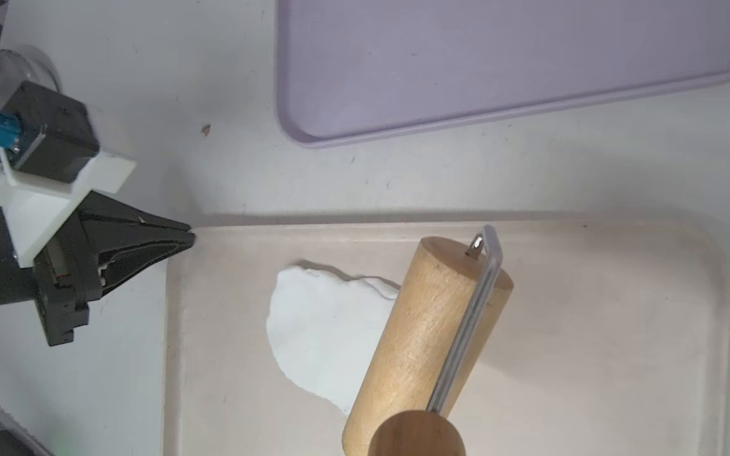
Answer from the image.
- For the log: distance between the purple tray at pixel [508, 6] and the point at [266, 413] (mm)?
- 303 mm
- How far is the point at [621, 363] located from the point at [533, 119] (mm)?
- 141 mm
- Work out how far the point at [533, 119] is from the camera's viewpoint. Give it in mm.
- 265 mm
- How far off is the purple tray at pixel [508, 6] from whoever took this picture (mm)?
- 283 mm
- what depth is the point at [684, 274] at
Give it in mm.
- 218 mm
- Tell me if the point at [266, 413] is nearer to the camera than 190 mm. True or false?
- False
- I'd like to know how much farther the point at [175, 454] is than the point at [584, 31] from where the camera is. Give it in mm.
- 76 mm
- Would the point at [293, 52] be farther from the viewpoint than the point at [621, 363]? True or false?
- True
